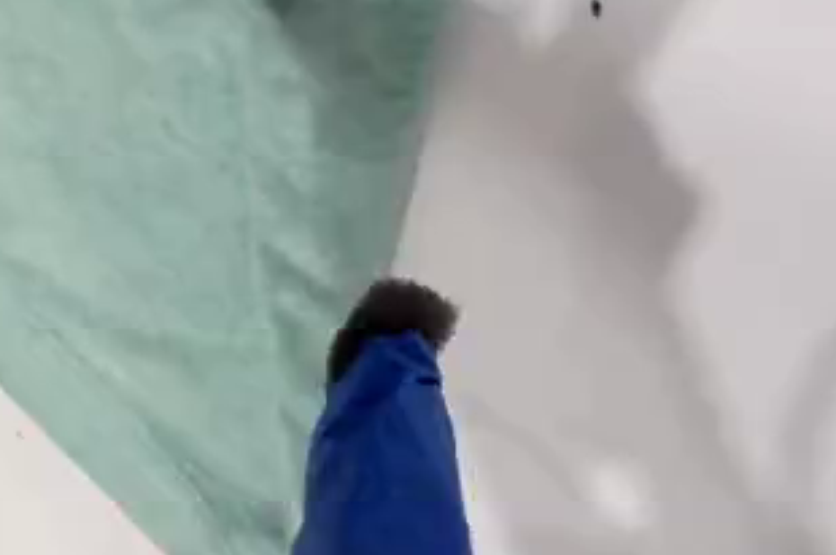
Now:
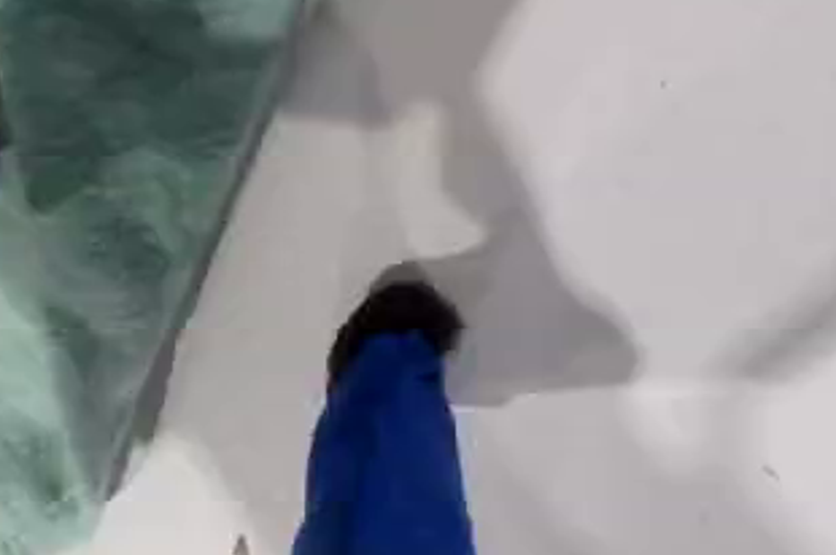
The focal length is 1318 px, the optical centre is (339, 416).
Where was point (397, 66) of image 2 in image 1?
[485, 178]
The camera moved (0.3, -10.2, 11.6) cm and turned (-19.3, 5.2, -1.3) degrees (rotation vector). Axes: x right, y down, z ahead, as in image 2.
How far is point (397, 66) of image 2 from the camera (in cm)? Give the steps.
In image 1: (485, 178)
Lens distortion: small
Corrected for the turn = (485, 178) rotated by (19.3, -5.2, 1.3) degrees = (386, -325)
Disparity in y = -325 - 66 = -391 px
Pixels from centre = -325 - 416 = -741 px
Depth = (focal length · move down - pixels from centre · move ahead) / disparity = (1318 · (-10.2) - (-741) · 11.6) / (-391) = (-13443.6 - (-8595.6)) / (-391) = -4848 / (-391) = 12.4 cm
